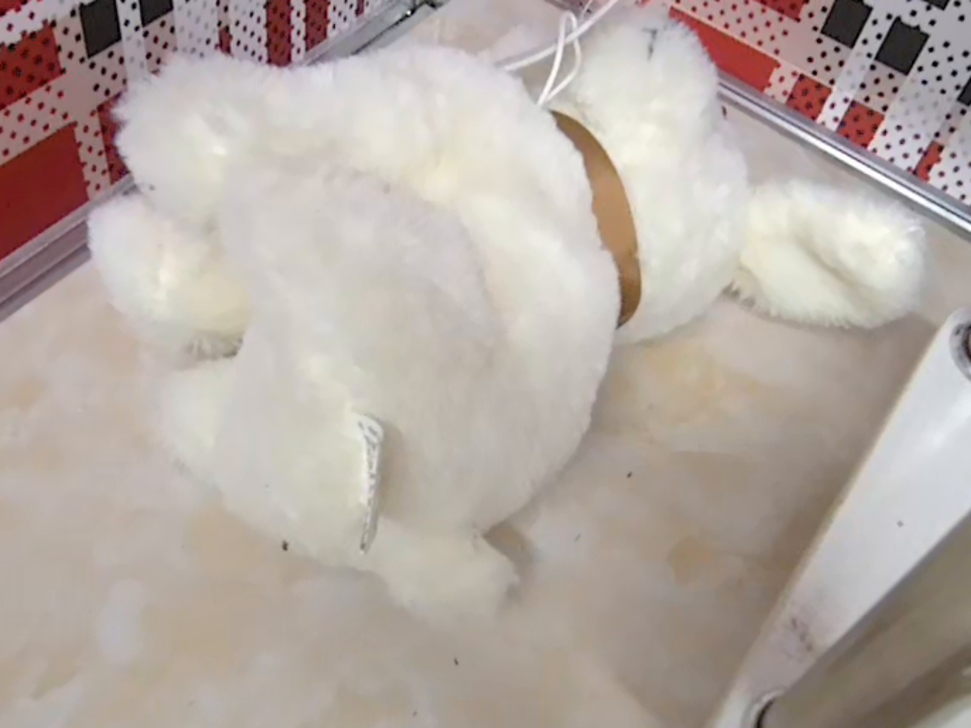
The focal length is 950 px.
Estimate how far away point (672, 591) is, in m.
0.327
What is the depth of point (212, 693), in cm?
28.5
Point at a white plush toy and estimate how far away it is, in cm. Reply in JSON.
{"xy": [395, 241], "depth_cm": 23.7}
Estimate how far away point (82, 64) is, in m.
0.396
